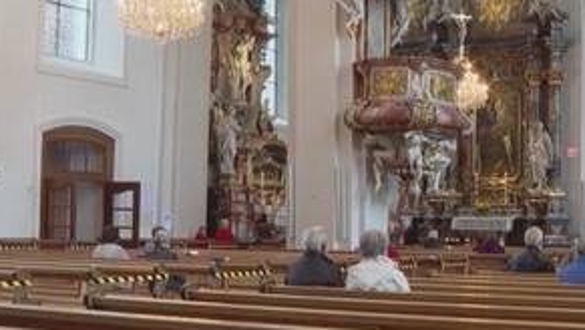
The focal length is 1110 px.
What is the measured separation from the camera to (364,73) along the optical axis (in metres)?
16.1

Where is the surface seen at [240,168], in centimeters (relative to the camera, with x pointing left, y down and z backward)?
(95, 6, -2059)

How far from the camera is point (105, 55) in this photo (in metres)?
19.2

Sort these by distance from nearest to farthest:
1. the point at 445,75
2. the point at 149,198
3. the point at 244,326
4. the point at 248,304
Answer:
the point at 244,326 < the point at 248,304 < the point at 445,75 < the point at 149,198

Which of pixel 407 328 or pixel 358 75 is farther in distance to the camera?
pixel 358 75

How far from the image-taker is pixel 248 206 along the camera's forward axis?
20.3 m

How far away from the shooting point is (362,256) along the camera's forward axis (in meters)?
7.12

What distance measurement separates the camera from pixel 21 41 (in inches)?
684

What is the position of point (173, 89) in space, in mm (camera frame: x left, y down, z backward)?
(2074, -1325, -19787)

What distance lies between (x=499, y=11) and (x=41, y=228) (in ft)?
33.1

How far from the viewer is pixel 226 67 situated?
21.1m

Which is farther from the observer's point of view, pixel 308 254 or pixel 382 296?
pixel 308 254

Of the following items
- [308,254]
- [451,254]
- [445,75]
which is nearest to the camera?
[308,254]

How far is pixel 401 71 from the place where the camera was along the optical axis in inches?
623

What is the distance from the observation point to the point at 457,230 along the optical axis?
65.6 feet

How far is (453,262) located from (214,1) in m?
9.53

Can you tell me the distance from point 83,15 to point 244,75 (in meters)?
3.44

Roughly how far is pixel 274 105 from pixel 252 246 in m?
6.38

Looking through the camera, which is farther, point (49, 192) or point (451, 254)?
point (49, 192)

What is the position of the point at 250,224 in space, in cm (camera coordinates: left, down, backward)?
(75, 108, -2016)

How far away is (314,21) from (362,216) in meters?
3.01

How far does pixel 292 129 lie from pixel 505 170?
22.4 ft

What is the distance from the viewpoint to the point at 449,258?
13173mm
